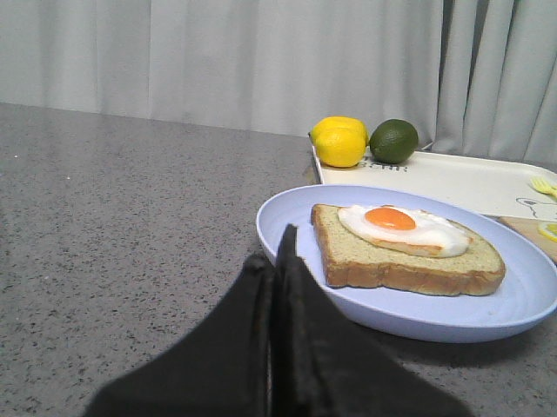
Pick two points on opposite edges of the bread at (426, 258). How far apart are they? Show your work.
Actual span ≈ 13.6 cm
Endpoints: (318, 244), (504, 269)
Apparent span = √((504 − 318)² + (269 − 244)²) = 188 px
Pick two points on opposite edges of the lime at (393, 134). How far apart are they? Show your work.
Actual span ≈ 6.7 cm
Endpoints: (393, 119), (393, 163)
Apparent span = 163 − 119 = 44 px
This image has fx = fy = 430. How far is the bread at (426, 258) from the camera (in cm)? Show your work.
Depth = focal length × actual span ÷ apparent span = 430 × 13.6 ÷ 188 = 31.1 cm
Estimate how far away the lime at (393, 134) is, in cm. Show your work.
Depth = focal length × actual span ÷ apparent span = 430 × 6.7 ÷ 44 = 65.5 cm
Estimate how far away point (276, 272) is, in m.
0.11
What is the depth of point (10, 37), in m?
0.72
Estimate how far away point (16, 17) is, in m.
0.71
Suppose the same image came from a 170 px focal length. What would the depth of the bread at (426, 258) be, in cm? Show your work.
Depth = focal length × actual span ÷ apparent span = 170 × 13.6 ÷ 188 = 12.3 cm
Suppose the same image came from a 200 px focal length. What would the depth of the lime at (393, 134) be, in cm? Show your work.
Depth = focal length × actual span ÷ apparent span = 200 × 6.7 ÷ 44 = 30.5 cm
